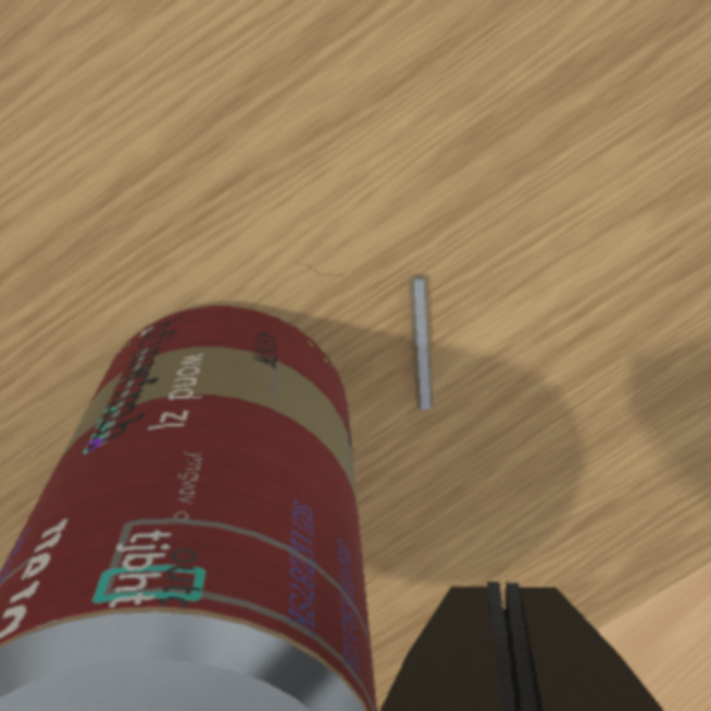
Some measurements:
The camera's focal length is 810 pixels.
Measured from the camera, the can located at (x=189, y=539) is 12.0 centimetres away.
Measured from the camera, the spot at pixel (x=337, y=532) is 14.6 centimetres away.
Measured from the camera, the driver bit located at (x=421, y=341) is 21.9 centimetres away.
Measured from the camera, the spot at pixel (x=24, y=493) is 22.7 centimetres away.
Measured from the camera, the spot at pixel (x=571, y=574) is 26.5 centimetres away.
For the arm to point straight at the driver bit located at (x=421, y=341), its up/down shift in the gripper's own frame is 0.1 centimetres up.
